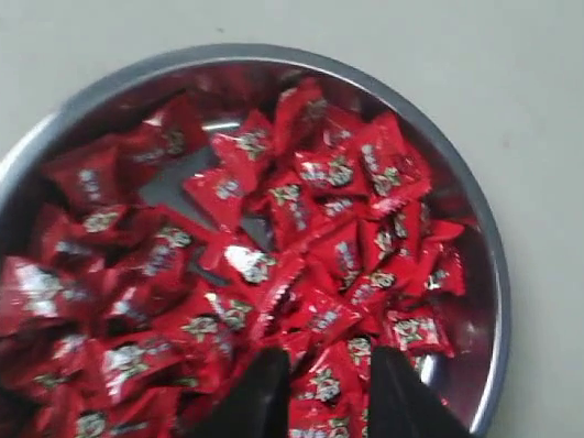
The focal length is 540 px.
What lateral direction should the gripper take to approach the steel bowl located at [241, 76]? left
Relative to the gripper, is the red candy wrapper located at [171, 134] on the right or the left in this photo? left
